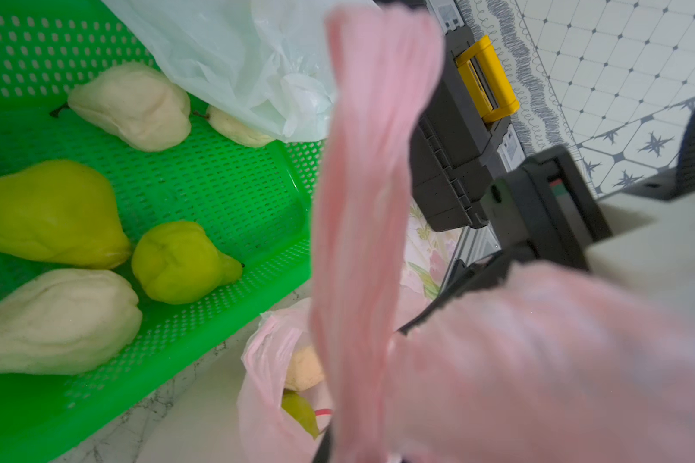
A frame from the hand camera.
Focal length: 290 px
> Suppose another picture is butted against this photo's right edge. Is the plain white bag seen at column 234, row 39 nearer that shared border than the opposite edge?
no
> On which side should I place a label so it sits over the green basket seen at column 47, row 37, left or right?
left
